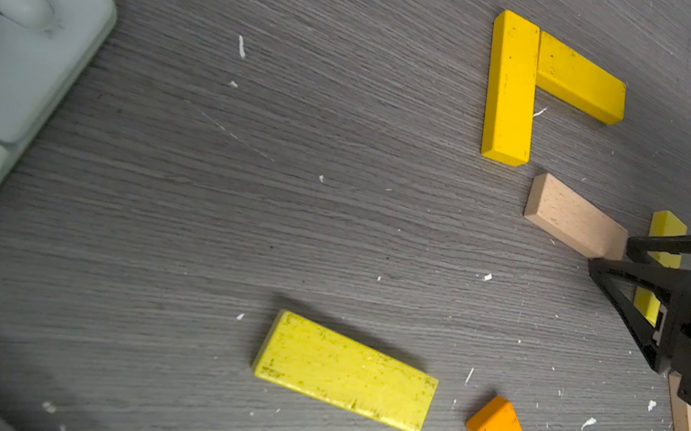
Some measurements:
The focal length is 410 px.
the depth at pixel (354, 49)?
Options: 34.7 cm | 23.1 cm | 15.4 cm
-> 23.1 cm
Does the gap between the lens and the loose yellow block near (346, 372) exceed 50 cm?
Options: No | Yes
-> No
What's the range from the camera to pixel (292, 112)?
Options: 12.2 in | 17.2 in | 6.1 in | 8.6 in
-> 8.6 in
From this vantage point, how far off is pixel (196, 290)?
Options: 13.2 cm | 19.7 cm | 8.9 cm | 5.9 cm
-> 19.7 cm
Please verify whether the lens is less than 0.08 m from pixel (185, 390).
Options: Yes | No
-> No
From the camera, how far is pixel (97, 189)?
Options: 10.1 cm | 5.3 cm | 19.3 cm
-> 19.3 cm
